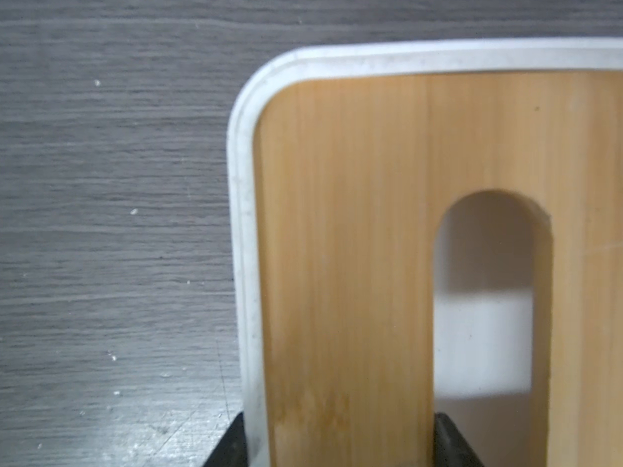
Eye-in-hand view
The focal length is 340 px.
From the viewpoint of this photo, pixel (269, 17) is 0.13 meters away.
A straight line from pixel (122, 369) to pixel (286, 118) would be 0.13 meters long.
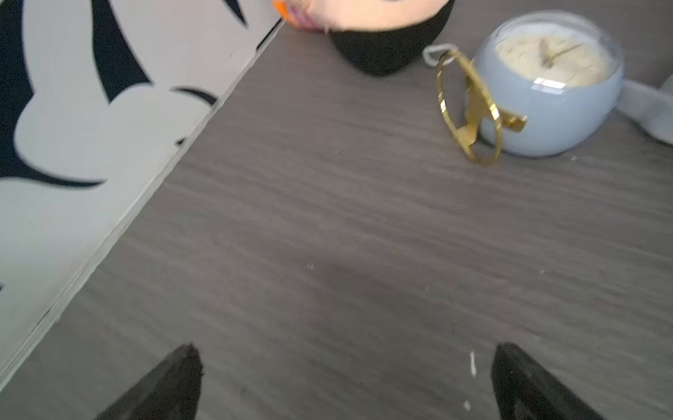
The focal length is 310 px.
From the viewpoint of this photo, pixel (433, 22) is 0.23 meters away.
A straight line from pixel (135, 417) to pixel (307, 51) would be 0.31 meters long.
